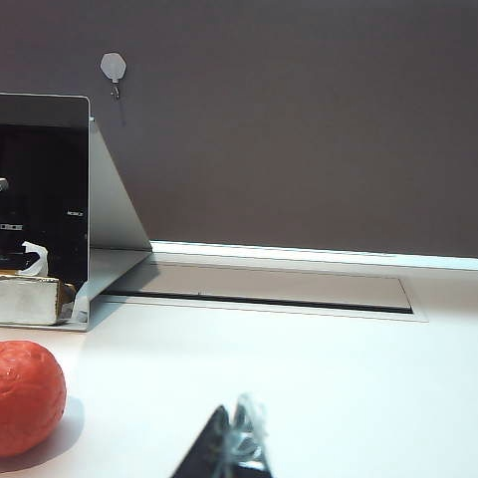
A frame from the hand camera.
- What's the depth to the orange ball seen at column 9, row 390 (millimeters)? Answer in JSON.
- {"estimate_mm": 285}
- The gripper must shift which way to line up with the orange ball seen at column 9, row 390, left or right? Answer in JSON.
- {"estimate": "left"}
